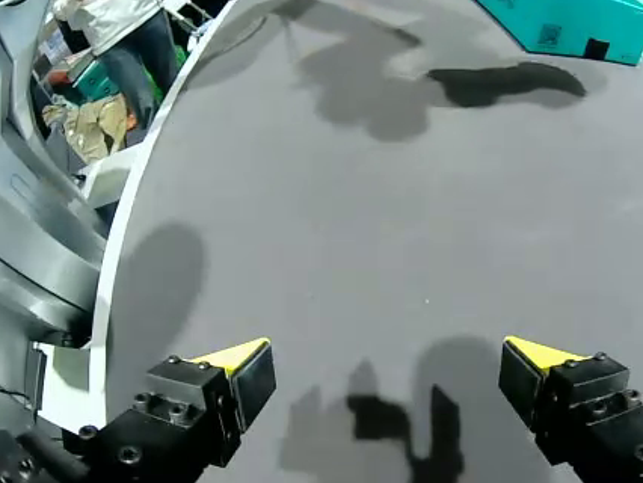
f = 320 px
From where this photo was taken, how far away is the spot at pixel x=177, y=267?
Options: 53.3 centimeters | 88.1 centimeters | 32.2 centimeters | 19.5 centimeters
32.2 centimeters

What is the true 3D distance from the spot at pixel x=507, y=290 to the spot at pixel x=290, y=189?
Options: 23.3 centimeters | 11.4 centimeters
23.3 centimeters

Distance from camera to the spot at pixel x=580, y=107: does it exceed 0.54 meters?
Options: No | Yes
No

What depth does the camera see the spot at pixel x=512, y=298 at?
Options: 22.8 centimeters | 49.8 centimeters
22.8 centimeters

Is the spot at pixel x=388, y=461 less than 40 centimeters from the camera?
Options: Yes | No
Yes

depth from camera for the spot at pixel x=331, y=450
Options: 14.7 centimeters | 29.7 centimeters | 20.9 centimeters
20.9 centimeters

